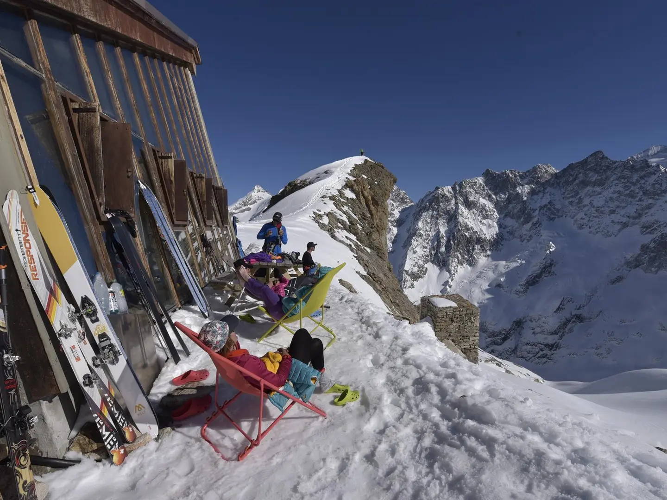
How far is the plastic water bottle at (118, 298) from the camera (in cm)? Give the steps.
Opposite edges: (114, 280), (125, 313)
Actual span ≈ 41.1 cm
Span in the image = √((125 - 114)² + (313 - 280)²) = 35 px
Focal length ≈ 370 px
Distance from the camera = focal length × actual span / span in the image = 370 × 41.1 / 35 = 434.5 cm
